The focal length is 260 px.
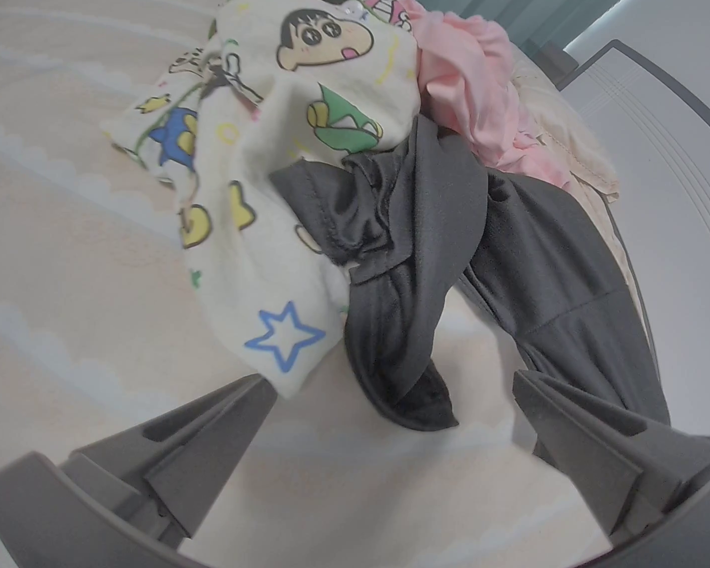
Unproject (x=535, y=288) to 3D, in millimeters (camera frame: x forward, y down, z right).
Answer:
(142, 6, 115)

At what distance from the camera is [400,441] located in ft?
0.400

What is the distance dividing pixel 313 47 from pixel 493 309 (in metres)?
0.194

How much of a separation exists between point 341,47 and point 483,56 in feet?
0.284

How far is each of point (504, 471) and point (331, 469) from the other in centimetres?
12.0

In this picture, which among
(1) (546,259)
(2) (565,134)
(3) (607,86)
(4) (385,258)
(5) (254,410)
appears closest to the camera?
(5) (254,410)

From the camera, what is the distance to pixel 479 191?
0.127 metres

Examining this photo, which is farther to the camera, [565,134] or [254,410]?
[565,134]

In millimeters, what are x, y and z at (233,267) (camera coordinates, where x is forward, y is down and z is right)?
(93, -5, -45)

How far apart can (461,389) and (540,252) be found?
0.341 feet

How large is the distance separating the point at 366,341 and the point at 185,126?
5.33 inches

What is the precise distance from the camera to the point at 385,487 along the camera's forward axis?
11.1cm

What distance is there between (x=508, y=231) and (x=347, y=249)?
0.386 feet

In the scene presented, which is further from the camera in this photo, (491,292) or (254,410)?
(491,292)

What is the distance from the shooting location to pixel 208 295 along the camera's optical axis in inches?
3.70

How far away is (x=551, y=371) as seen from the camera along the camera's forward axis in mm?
133

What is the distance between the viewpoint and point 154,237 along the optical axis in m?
0.105

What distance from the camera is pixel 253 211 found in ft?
0.295

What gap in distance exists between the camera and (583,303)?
12.8 cm

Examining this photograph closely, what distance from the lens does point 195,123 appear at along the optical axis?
10.5 cm

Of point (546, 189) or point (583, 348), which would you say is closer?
point (583, 348)

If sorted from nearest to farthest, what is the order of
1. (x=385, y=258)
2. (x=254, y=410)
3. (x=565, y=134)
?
(x=254, y=410) < (x=385, y=258) < (x=565, y=134)

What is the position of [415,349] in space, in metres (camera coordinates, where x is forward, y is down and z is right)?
(0.105, 0.028, 0.024)
